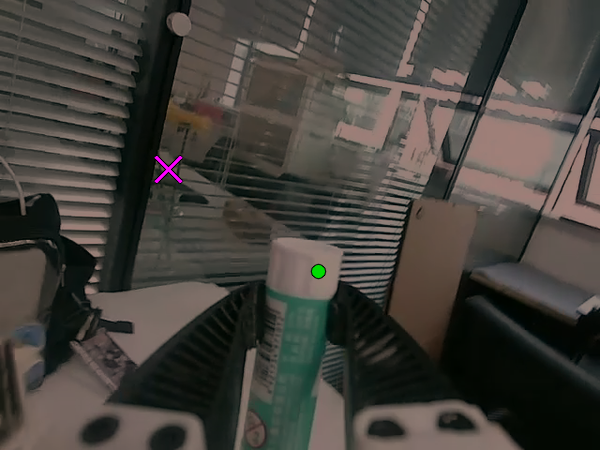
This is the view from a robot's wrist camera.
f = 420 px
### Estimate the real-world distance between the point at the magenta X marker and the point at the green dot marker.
0.628 meters

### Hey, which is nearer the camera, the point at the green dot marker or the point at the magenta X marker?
the point at the green dot marker

